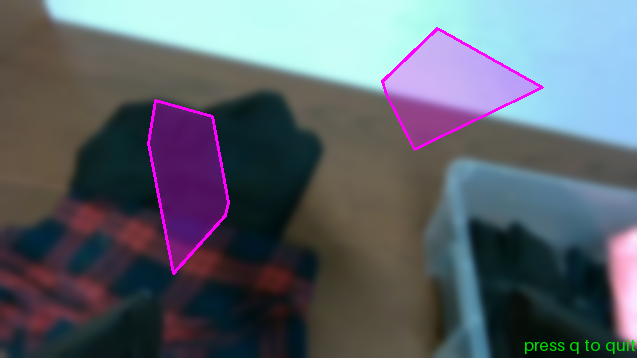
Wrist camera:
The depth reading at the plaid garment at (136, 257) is 38.7 centimeters.
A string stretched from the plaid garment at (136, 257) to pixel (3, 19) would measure 52.2 centimeters.
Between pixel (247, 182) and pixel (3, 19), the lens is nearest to pixel (247, 182).
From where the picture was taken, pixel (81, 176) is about 42.9 centimeters away.
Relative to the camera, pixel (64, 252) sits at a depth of 37.6 centimeters.
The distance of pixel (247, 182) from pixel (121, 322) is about 38.1 centimeters.
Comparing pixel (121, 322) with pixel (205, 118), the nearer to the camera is pixel (121, 322).
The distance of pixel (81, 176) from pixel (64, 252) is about 9.8 centimeters.
